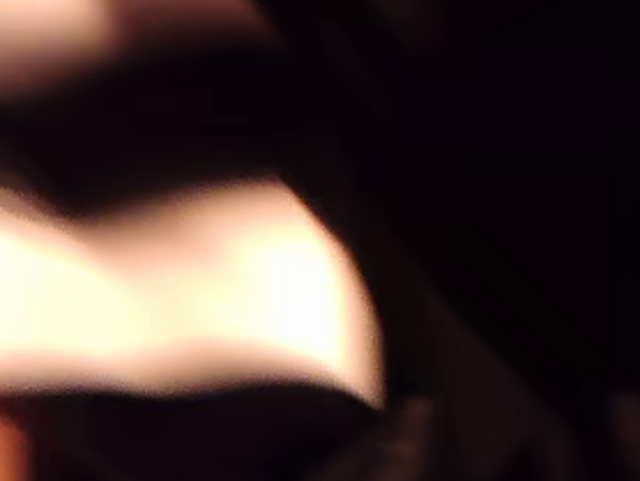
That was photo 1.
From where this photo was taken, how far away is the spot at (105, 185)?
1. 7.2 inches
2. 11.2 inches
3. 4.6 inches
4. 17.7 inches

1

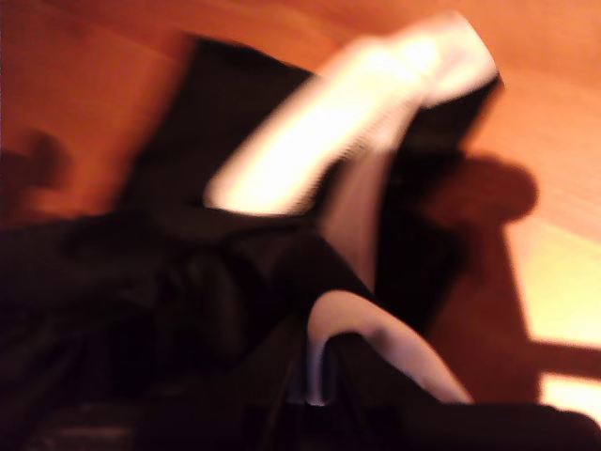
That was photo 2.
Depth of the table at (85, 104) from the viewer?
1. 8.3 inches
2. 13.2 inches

2

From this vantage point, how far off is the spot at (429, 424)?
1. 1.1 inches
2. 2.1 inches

2

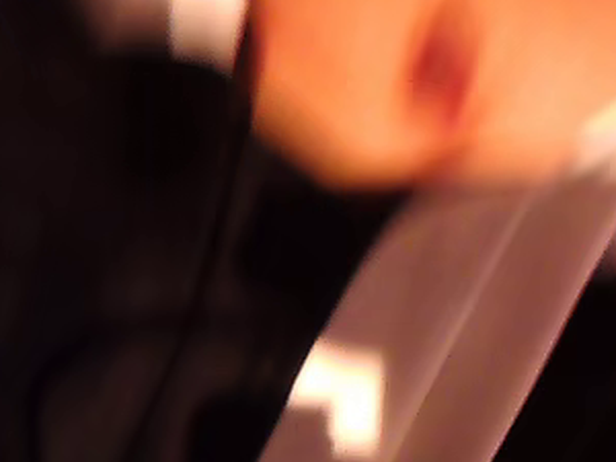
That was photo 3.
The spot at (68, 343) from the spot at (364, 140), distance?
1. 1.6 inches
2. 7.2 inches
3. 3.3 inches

3

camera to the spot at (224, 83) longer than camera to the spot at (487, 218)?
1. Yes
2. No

1

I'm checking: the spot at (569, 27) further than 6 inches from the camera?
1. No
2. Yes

2

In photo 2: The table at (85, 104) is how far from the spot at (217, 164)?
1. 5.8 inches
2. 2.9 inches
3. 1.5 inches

1

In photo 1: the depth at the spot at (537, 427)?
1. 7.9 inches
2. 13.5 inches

1

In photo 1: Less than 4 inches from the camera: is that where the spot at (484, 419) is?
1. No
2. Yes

1

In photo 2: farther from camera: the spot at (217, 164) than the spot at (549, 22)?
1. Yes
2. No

1

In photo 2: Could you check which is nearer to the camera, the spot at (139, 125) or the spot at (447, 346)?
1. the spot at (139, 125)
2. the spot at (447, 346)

2

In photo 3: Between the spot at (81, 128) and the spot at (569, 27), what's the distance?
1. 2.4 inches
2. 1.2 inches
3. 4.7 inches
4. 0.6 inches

3

